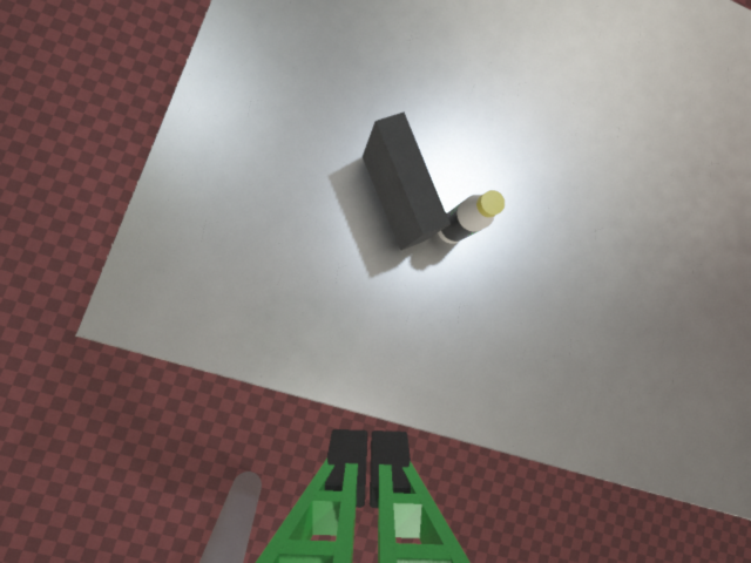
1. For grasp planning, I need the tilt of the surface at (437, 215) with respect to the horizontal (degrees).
0°
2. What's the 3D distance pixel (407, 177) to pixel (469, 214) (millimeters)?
88 millimetres
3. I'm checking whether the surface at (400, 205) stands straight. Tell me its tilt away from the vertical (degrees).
0°
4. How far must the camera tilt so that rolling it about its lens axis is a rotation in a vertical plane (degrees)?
78°
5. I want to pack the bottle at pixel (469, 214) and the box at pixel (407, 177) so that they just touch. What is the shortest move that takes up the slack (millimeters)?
24 millimetres
